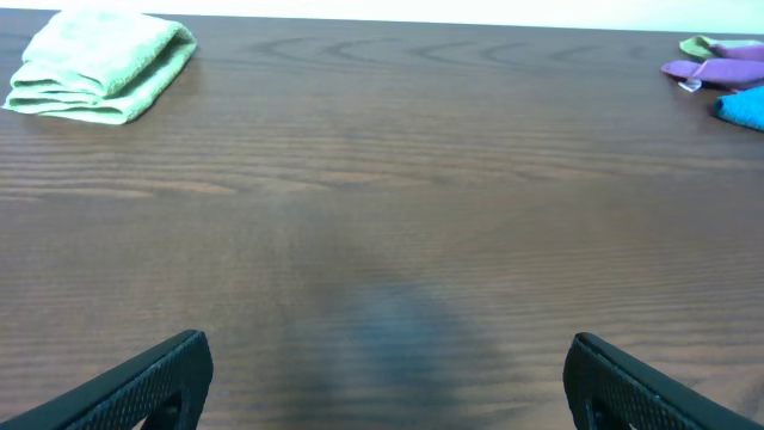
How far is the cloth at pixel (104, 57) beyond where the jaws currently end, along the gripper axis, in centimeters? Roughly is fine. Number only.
31
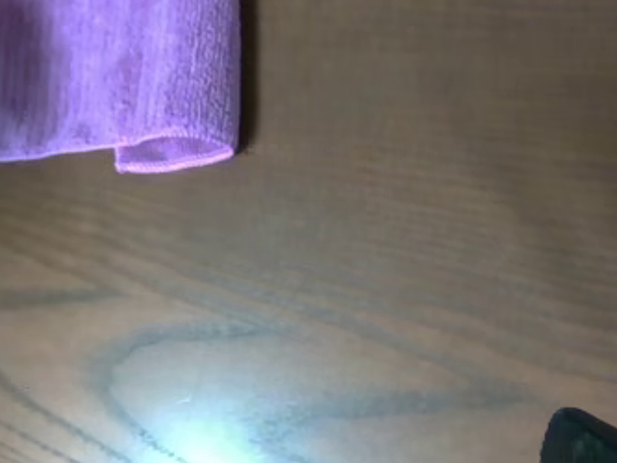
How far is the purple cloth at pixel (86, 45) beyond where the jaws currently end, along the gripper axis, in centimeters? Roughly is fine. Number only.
28
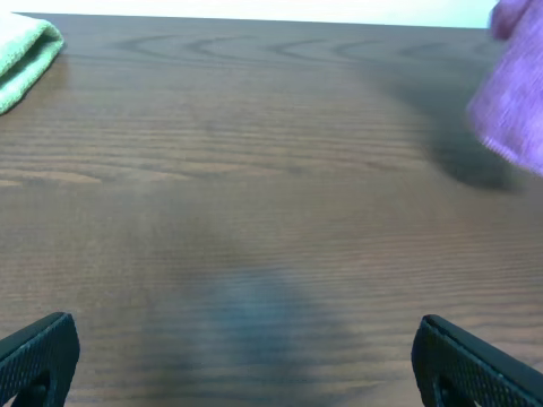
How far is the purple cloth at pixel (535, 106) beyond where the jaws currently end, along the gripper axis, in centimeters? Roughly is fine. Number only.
19
